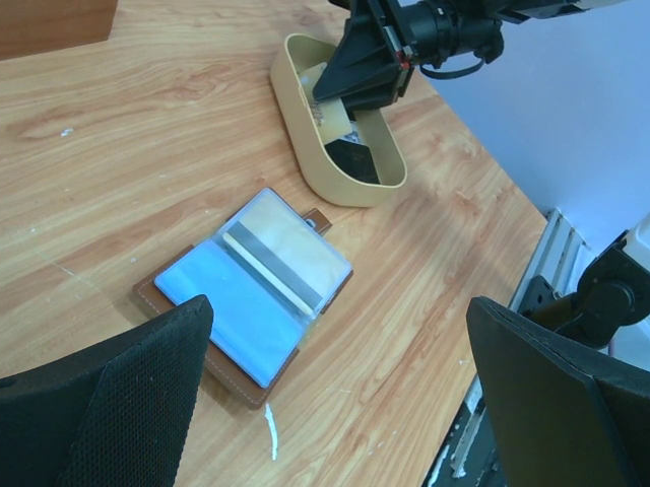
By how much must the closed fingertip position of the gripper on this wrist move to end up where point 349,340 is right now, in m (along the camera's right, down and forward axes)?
(0.015, 0.057, 0.196)

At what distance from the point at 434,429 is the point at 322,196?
21.7 centimetres

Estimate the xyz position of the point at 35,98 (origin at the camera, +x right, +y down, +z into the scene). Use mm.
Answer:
(-197, -98, 303)

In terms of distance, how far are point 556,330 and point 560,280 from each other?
0.623ft

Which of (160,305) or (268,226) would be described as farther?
(268,226)

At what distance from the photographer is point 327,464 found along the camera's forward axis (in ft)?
0.935

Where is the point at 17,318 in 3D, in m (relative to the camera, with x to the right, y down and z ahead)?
(-0.162, 0.039, 0.235)

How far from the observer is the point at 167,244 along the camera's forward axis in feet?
0.994

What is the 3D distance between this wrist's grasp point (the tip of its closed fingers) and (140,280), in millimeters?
159

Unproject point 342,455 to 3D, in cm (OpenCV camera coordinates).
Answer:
(1.2, 14.3, 29.4)

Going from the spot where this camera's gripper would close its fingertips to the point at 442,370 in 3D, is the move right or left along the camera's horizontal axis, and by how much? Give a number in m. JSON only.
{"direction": "right", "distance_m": 0.099}

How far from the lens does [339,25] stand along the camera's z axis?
0.601 meters

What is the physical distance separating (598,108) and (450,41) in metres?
0.363

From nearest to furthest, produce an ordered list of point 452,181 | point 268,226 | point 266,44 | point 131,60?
point 268,226
point 131,60
point 266,44
point 452,181

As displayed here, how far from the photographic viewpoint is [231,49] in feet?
1.463

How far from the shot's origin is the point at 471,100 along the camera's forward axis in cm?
70.6

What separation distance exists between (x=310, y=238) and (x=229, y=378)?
0.128 metres

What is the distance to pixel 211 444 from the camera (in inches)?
10.02

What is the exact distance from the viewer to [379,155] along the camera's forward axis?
17.86 inches

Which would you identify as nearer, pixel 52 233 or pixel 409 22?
pixel 52 233

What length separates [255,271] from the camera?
1.038ft

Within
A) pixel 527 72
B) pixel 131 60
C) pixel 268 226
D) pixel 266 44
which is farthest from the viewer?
pixel 527 72

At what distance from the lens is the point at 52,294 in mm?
250

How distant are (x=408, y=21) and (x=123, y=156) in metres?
0.261

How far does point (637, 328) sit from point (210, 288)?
25.80 inches

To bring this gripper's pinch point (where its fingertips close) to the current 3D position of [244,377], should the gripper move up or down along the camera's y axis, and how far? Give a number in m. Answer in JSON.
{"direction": "down", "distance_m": 0.061}

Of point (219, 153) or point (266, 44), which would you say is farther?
point (266, 44)
